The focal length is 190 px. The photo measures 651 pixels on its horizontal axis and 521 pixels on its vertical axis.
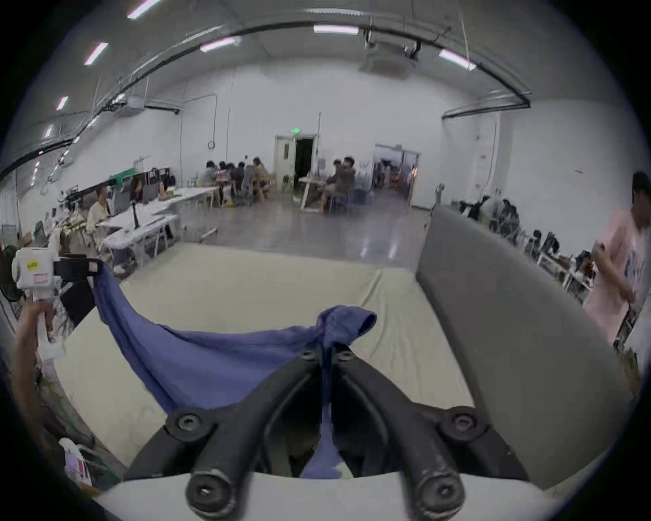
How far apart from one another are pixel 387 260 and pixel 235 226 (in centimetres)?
279.9

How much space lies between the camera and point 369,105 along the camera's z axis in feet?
16.885

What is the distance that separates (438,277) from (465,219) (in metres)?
0.368

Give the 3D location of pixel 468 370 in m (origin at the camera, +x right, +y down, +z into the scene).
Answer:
(0.597, 0.459, 0.571)

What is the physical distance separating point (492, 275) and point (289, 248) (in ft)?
8.276

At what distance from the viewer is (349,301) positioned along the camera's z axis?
3.332 feet

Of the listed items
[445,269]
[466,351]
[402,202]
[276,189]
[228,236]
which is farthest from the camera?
[402,202]

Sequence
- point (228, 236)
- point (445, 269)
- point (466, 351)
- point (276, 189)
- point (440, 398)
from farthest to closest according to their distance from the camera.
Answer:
point (276, 189) > point (228, 236) > point (445, 269) > point (466, 351) > point (440, 398)

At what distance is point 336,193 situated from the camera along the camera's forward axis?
3.986 meters

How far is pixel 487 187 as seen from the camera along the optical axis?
5052 mm

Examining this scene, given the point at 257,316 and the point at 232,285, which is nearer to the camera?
the point at 257,316

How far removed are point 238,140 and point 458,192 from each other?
28.786ft

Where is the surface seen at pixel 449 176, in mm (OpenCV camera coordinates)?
(4737, -3199, 5930)

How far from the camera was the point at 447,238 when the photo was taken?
0.942 meters

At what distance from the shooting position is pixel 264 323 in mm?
812

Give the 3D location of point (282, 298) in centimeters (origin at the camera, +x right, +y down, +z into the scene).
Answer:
(-22.5, 19.7, 98.1)

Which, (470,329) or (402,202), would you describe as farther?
(402,202)

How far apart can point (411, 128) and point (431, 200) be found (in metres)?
2.848

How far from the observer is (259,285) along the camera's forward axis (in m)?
1.057

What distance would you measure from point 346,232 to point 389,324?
114.63 inches

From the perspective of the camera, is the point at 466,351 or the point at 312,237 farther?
the point at 312,237

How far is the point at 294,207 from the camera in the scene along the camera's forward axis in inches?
199.14

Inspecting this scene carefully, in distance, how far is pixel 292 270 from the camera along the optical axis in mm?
1240
